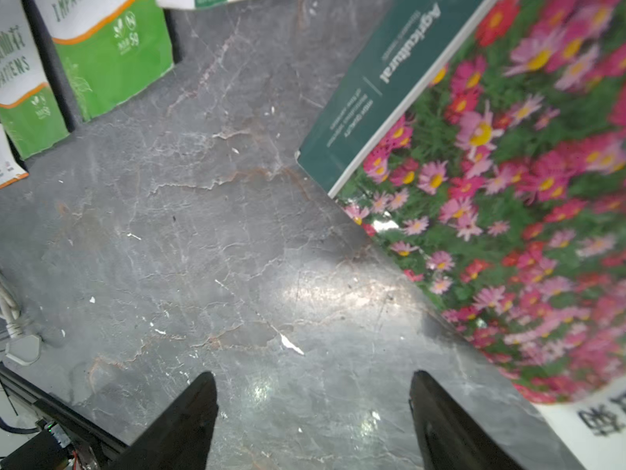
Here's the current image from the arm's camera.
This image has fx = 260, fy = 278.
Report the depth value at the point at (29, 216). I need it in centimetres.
26.2 cm
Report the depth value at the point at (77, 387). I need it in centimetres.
34.8 cm
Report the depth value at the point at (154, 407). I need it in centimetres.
25.5 cm
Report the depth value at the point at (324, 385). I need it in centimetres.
14.6 cm
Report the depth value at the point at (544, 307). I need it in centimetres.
8.9 cm
